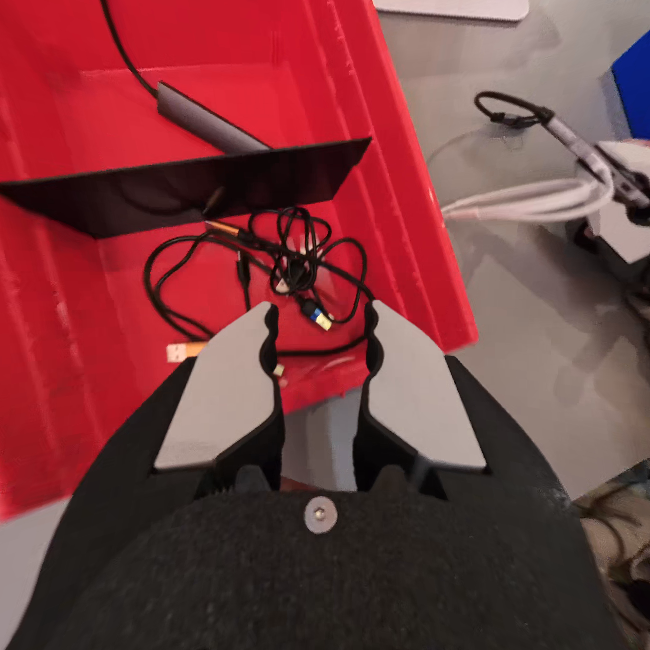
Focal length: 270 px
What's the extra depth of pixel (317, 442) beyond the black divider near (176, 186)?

Around 2.4 inches

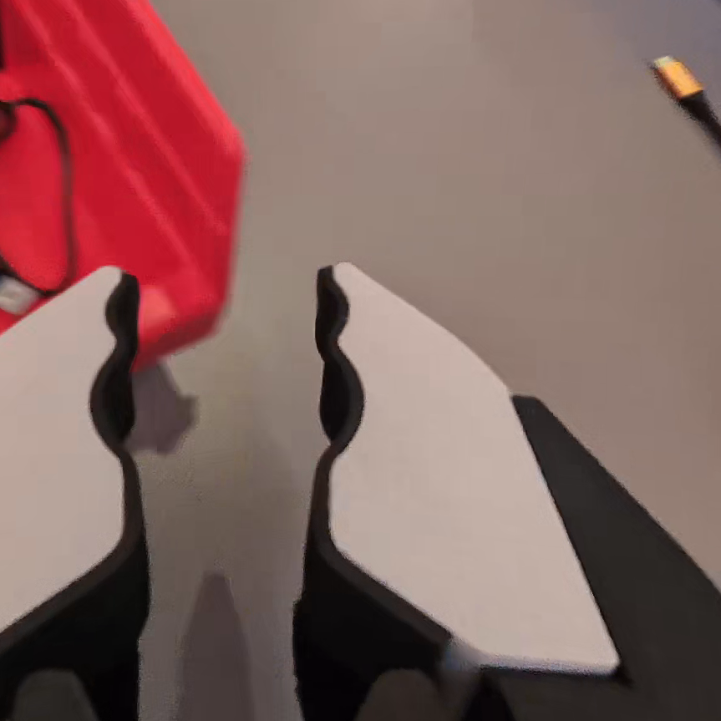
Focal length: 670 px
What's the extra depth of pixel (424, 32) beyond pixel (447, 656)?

Around 10.8 inches

